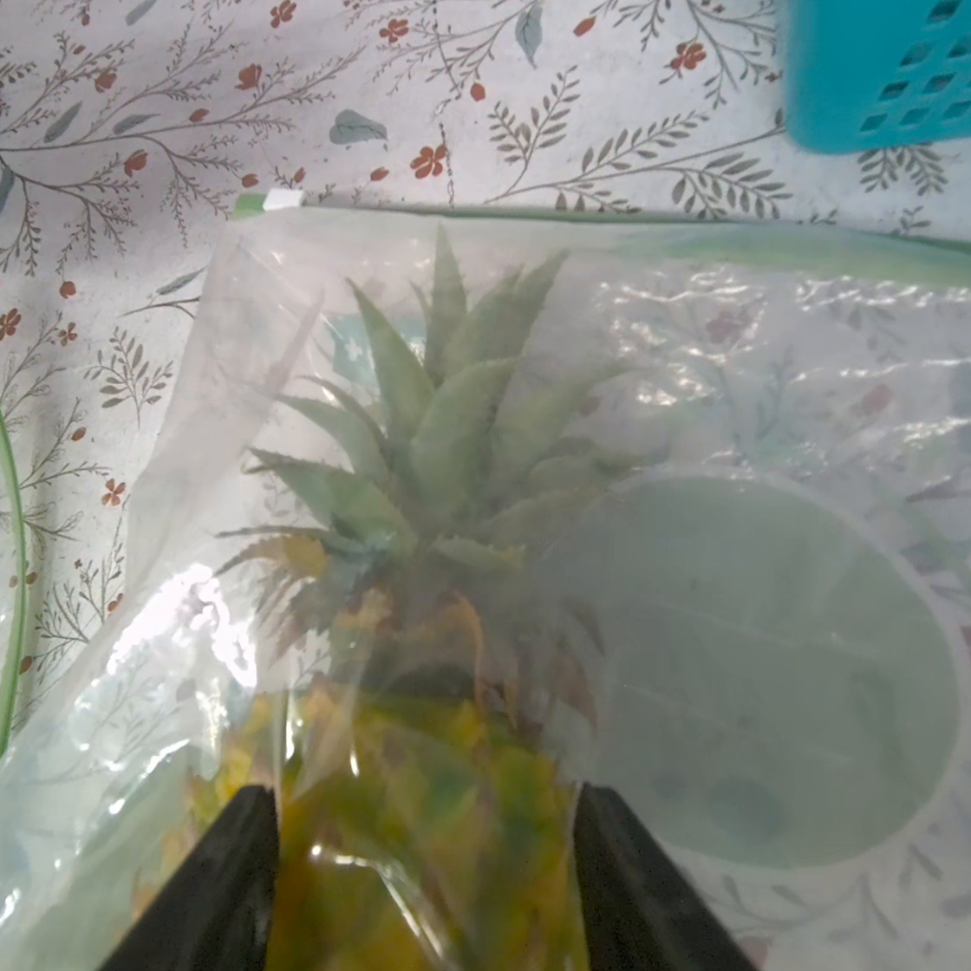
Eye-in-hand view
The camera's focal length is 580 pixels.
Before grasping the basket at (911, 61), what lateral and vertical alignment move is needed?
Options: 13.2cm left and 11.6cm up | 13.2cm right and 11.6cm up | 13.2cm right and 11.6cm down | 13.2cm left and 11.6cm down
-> 13.2cm right and 11.6cm up
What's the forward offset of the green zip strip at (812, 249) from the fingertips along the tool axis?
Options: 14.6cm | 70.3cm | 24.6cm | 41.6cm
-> 14.6cm
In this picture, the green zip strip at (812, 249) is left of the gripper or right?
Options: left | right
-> right
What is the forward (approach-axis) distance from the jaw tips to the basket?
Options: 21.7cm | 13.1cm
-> 13.1cm
